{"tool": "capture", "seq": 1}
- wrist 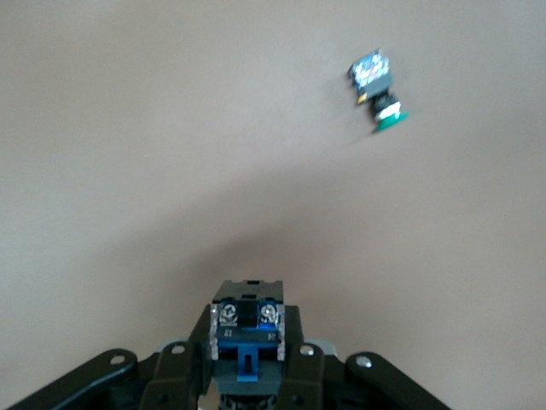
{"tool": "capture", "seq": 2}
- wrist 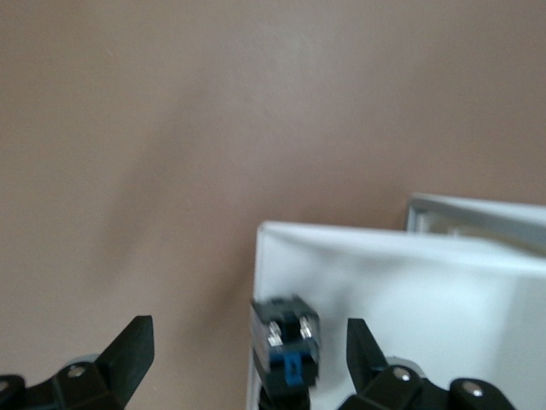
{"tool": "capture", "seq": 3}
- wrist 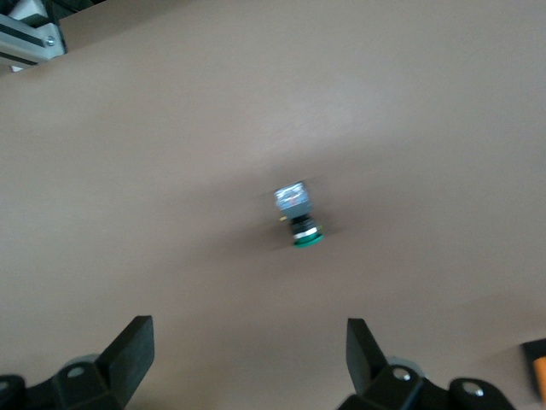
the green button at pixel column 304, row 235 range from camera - 40.5 cm.
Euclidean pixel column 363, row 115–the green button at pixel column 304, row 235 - 16.3 cm.
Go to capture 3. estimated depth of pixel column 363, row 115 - 40.2 cm.
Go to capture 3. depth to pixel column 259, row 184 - 43.0 cm.
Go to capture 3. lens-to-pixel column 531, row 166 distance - 39.5 cm.
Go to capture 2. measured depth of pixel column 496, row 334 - 23.8 cm.
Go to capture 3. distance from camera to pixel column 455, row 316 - 43.9 cm.
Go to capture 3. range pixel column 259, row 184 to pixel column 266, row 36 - 18.0 cm.
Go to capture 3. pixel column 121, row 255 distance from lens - 46.8 cm.
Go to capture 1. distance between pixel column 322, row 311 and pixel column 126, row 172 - 29.9 cm.
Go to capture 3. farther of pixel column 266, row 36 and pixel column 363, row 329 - Pixel column 266, row 36.
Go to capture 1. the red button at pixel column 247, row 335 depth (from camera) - 13.0 cm.
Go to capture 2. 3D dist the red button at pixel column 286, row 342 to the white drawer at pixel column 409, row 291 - 10.2 cm.
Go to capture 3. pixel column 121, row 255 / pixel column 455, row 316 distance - 46.7 cm.
